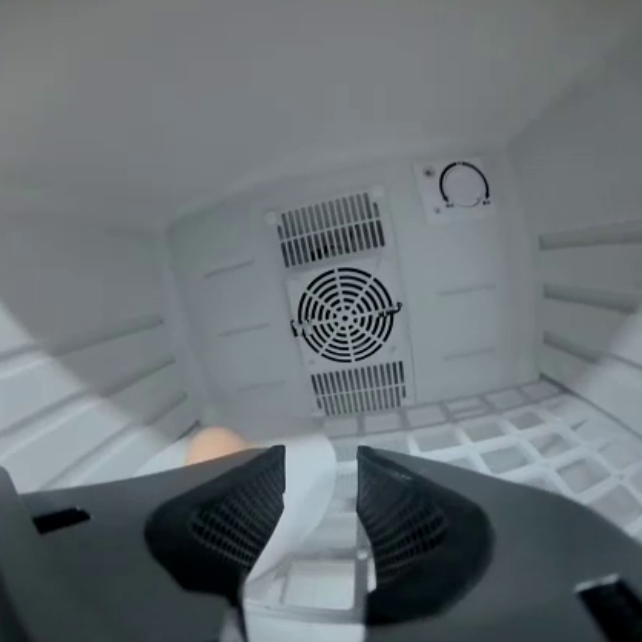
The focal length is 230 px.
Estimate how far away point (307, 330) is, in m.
0.20
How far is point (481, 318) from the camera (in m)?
0.18
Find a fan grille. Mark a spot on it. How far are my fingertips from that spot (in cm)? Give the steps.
Where the fingertips would meet: at (309, 443), depth ≈ 10.7 cm
Fan grille: at (347, 315), depth ≈ 19.1 cm
Forward = object depth - fingertip depth = 19.1 - 10.7 = 8.4 cm
Right of the fingertips ≈ 2.7 cm
Down from the fingertips ≈ -6.9 cm
Distance = √(forward² + right² + down²) = √(8.4² + 2.7² + (-6.9)²) = 11.2 cm
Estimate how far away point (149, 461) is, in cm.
15.5
